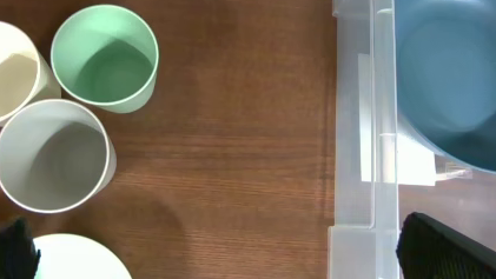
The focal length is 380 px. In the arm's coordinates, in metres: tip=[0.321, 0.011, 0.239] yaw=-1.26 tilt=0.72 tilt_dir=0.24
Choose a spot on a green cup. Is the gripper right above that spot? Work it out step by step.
Green cup: pixel (104, 57)
Going straight down, the gripper lands at: (201, 212)
Error right in the picture ≈ -0.094 m
Error up in the picture ≈ 0.137 m
Picture right, in the arm's axes = (cos(yaw), sin(yaw)) = (cos(-1.26), sin(-1.26)) = (0.306, -0.952)
Picture up, in the arm's axes = (-sin(yaw), cos(yaw)) = (0.952, 0.306)
Move = error right · picture right + error up · picture up = -0.094 · (0.306, -0.952) + 0.137 · (0.952, 0.306) = (0.102, 0.131) m
New position = tip + move = (0.321, 0.011) + (0.102, 0.131) = (0.423, 0.142) m
Distance to move = √(0.102² + 0.131²) = 0.166 m
Lined up (within 0.02 m)? 0.166 ≥ 0.02, so no
